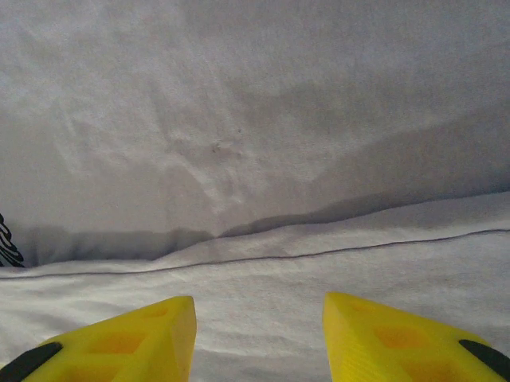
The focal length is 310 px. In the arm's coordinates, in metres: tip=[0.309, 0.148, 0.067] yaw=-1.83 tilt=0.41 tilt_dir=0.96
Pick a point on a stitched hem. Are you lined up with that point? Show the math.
Stitched hem: pixel (319, 254)
Where the gripper would land: (302, 236)
Offset right in the picture: about 0.008 m
Offset up in the picture: about -0.007 m
Picture right, in the arm's axes = (cos(yaw), sin(yaw)) = (cos(-1.83), sin(-1.83)) = (-0.256, -0.967)
Picture up, in the arm's axes = (-sin(yaw), cos(yaw)) = (0.967, -0.256)
Move = offset right * picture right + offset up * picture up = 0.008 * (-0.256, -0.967) + (-0.007) * (0.967, -0.256) = (-0.009, -0.006) m
New position = tip + move = (0.309, 0.148) + (-0.009, -0.006) = (0.300, 0.142) m
Distance to move = sqrt((-0.009)^2 + (-0.006)^2) = 0.011 m
Lined up (within 0.02 m)? 0.011 < 0.02, so yes
